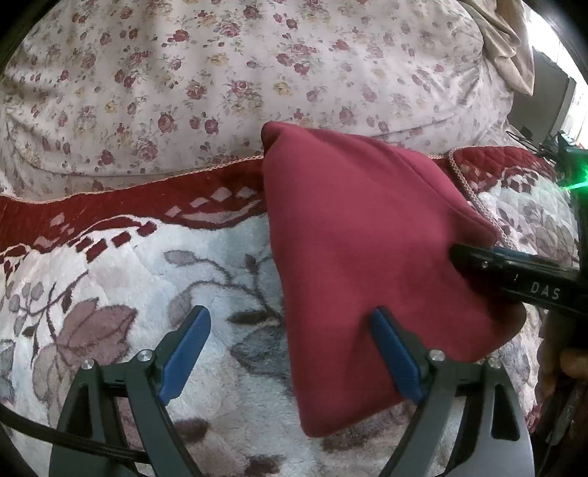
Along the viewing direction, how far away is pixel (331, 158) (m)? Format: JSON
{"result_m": 0.167}

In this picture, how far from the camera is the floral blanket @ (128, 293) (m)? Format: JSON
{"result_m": 0.143}

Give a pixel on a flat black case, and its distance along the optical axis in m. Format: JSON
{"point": null, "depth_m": null}

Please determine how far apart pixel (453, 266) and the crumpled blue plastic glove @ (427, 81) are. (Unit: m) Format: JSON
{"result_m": null}

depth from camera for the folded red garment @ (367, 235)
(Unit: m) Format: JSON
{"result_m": 0.127}

